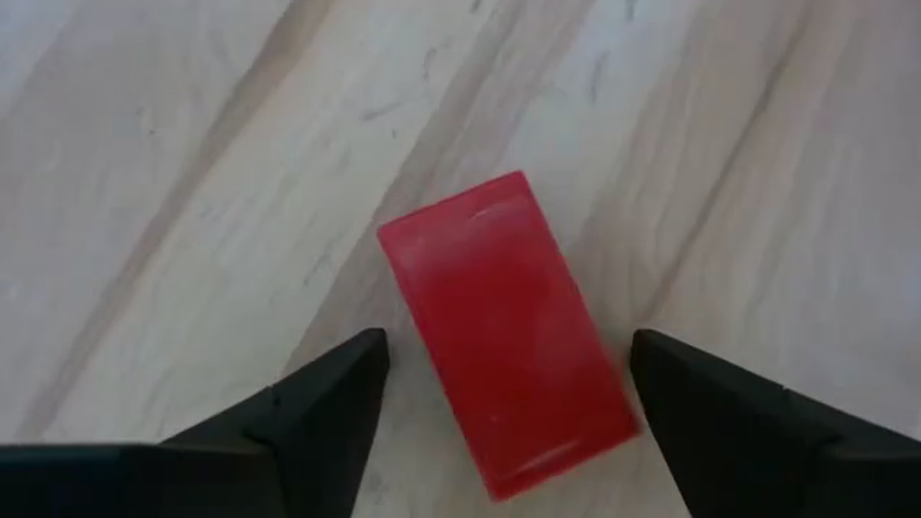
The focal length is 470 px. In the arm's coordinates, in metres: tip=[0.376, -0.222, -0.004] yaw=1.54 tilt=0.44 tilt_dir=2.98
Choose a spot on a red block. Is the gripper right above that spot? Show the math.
Red block: at (507, 331)
Going straight down, the gripper lands at: (507, 345)
Offset right in the picture ≈ -0.002 m
Offset up in the picture ≈ 0.004 m
Picture right, in the arm's axes = (cos(yaw), sin(yaw)) = (cos(1.54), sin(1.54)) = (0.031, 1.000)
Picture up, in the arm's axes = (-sin(yaw), cos(yaw)) = (-1.000, 0.031)
Move = offset right × picture right + offset up × picture up = -0.002 × (0.031, 1.000) + 0.004 × (-1.000, 0.031) = (-0.004, -0.002) m
Target = tip + move = (0.376, -0.222) + (-0.004, -0.002) = (0.372, -0.224) m
Length of the move = √((-0.004)² + (-0.002)²) = 0.004 m
Lined up (within 0.02 m)? 0.004 < 0.02, so yes
